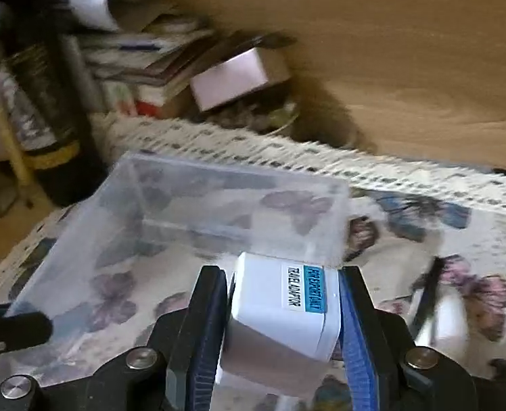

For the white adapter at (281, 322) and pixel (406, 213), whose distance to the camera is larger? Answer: Pixel (406, 213).
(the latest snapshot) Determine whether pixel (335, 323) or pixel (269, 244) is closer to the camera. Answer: Pixel (335, 323).
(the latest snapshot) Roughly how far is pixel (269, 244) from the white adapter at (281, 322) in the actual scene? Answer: 20.6 cm.
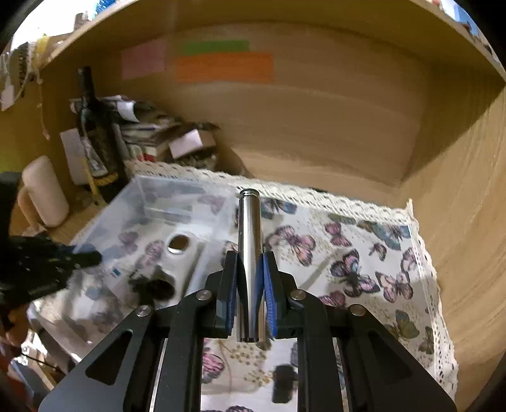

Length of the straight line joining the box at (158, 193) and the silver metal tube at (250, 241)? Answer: 21.7 cm.
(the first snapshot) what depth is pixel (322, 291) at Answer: 11.1 cm.
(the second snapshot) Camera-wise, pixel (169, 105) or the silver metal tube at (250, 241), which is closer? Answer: The silver metal tube at (250, 241).
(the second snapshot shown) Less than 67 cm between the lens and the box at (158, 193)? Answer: Yes.
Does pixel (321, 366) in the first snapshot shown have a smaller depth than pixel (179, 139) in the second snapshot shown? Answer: Yes.
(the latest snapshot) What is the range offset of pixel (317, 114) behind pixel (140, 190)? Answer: 4.3 cm.
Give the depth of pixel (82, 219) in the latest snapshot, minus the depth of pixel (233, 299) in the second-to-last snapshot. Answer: 19.2 cm.
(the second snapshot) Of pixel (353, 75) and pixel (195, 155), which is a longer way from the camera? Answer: Pixel (195, 155).
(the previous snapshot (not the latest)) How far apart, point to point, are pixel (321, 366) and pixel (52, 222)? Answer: 32.6 cm.
